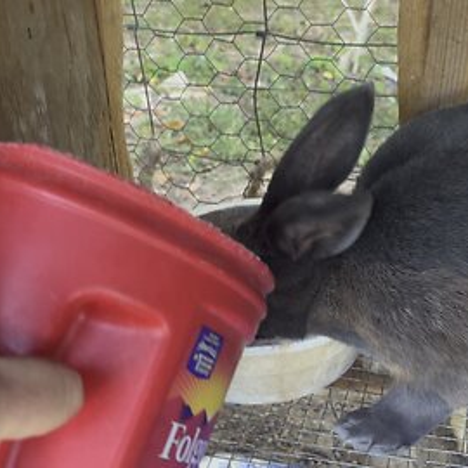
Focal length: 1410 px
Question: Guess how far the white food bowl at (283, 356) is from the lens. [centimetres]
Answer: approximately 106.2 cm

